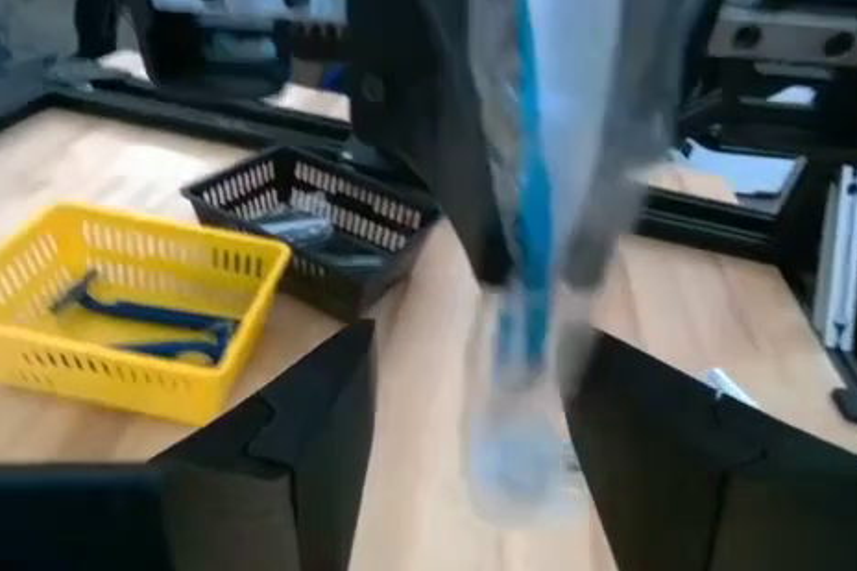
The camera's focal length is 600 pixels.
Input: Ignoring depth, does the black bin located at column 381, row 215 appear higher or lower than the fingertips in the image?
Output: higher
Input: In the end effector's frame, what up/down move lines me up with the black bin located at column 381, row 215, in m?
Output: down by 0.080
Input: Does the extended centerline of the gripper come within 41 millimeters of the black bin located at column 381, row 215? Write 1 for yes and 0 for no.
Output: 0
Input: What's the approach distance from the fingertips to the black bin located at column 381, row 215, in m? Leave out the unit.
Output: 0.349
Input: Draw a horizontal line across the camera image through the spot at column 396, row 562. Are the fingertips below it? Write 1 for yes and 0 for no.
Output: 0
